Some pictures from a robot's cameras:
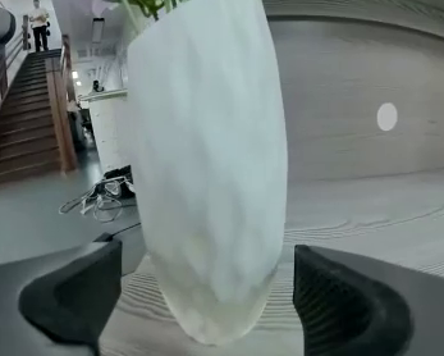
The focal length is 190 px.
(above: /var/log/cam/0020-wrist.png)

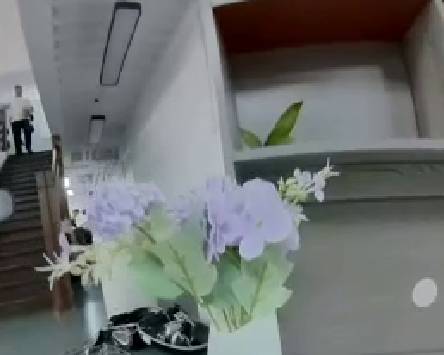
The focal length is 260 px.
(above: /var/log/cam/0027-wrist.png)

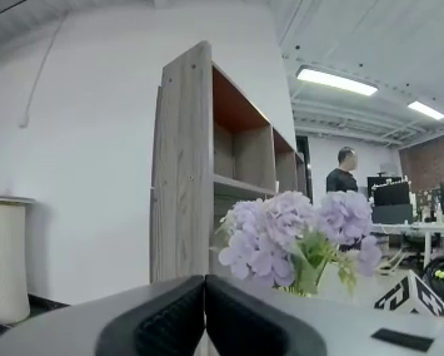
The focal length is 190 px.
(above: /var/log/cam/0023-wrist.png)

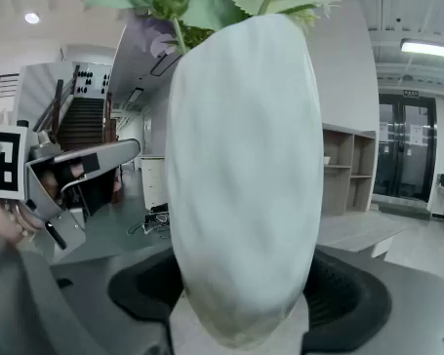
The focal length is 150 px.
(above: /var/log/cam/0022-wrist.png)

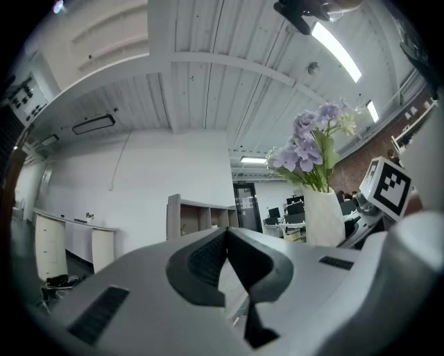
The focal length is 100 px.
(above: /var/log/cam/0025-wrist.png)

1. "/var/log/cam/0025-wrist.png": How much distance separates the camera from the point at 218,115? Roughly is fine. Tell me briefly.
Around 69 inches.
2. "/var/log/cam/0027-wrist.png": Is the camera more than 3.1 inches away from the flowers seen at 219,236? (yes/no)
Yes
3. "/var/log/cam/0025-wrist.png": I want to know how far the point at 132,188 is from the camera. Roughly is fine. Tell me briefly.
I'd say 49 inches.
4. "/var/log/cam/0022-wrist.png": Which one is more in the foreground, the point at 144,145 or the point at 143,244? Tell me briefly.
the point at 143,244
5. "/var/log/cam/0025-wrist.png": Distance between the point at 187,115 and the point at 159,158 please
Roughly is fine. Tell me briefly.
My estimate is 35 inches.
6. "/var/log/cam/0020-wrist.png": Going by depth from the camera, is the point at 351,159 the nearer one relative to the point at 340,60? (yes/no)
No
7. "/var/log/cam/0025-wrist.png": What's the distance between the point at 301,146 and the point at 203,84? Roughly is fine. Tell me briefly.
Approximately 69 inches.
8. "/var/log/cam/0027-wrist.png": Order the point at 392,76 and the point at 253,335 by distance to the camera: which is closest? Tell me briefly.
The point at 253,335 sits closer.
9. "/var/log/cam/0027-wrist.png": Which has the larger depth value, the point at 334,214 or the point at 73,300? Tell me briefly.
The point at 73,300 is deeper.
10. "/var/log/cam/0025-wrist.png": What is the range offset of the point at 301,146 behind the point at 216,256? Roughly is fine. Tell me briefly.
The point at 301,146 sits 2 inches further back.
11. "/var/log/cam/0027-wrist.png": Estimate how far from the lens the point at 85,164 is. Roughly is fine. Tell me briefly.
Close to 204 inches.
